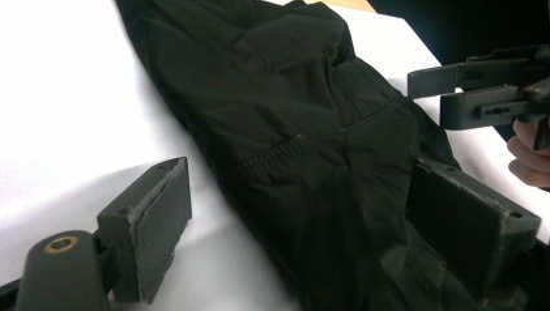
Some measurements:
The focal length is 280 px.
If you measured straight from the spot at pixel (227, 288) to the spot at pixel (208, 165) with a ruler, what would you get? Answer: 0.049 m
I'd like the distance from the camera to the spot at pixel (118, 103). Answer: 0.114 m
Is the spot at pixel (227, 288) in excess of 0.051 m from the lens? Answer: yes
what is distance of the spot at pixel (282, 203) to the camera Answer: 0.099 m
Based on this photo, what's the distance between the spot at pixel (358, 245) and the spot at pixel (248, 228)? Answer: 0.040 m
